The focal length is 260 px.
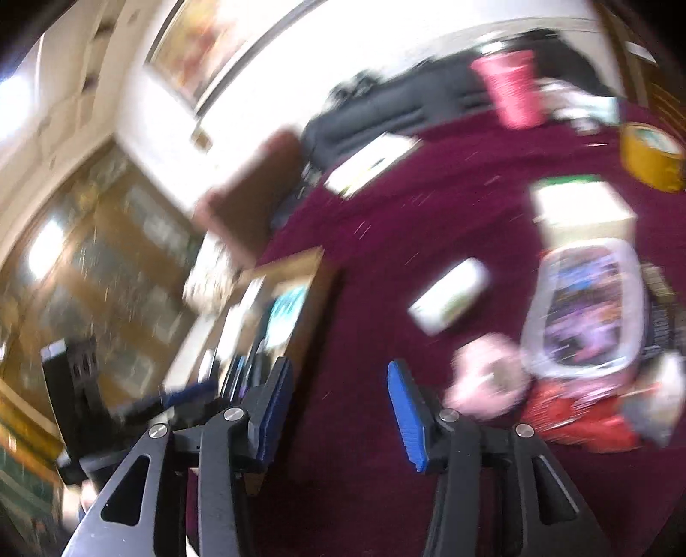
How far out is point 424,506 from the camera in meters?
0.130

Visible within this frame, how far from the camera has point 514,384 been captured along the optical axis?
4.91 inches

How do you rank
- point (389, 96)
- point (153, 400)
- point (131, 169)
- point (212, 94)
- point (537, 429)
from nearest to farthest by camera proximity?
point (537, 429) < point (153, 400) < point (389, 96) < point (212, 94) < point (131, 169)

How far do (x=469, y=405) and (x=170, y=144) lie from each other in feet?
10.466

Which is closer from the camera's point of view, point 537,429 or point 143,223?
point 537,429

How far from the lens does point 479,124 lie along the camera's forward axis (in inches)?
15.55

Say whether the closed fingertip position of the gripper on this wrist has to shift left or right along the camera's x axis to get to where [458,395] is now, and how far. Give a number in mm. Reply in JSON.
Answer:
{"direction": "right", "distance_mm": 78}

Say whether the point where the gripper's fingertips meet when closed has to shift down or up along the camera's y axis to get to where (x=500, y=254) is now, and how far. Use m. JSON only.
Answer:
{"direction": "up", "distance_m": 0.076}

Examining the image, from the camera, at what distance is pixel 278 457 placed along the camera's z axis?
0.222 metres

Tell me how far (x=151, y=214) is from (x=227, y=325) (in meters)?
3.164

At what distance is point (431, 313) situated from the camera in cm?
19.8

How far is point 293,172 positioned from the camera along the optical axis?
160.4cm

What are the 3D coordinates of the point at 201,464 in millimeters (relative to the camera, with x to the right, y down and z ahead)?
(-36, 45, 52)

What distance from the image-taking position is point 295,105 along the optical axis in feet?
4.940

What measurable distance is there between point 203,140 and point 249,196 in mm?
1367

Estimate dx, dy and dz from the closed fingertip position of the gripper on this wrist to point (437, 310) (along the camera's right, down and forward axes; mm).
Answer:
(75, -24, 66)

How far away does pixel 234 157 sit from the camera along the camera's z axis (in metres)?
2.078

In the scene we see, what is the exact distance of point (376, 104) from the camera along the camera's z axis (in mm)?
1138

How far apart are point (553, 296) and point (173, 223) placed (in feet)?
11.628

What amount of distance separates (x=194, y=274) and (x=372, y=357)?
2.674m

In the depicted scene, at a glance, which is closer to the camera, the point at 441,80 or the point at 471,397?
the point at 471,397

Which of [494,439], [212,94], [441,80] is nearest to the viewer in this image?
[494,439]

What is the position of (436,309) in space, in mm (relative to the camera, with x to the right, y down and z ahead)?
(76, 11, 196)

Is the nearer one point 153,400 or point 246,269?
point 153,400

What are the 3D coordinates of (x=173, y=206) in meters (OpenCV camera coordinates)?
(-2.110, -1.127, 2.716)

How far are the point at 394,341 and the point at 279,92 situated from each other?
1.977 metres

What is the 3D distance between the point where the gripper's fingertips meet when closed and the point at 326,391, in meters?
0.130
